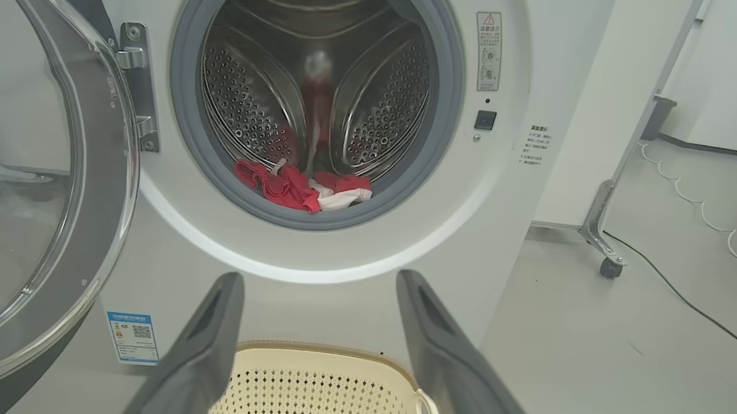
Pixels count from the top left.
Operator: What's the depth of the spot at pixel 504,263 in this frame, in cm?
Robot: 53.4
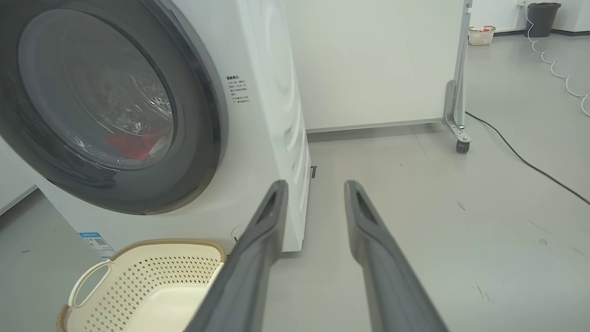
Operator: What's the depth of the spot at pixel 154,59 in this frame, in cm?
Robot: 38.8
